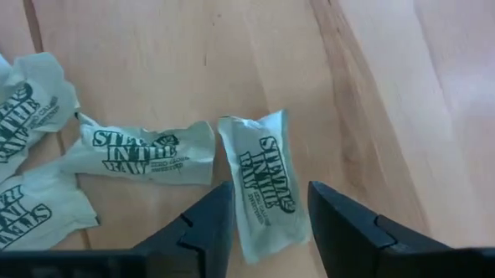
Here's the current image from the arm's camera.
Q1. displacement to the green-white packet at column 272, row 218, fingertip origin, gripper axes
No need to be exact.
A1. 0 centimetres to the left; 1 centimetre down; 0 centimetres back

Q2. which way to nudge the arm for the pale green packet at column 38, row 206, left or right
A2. Left

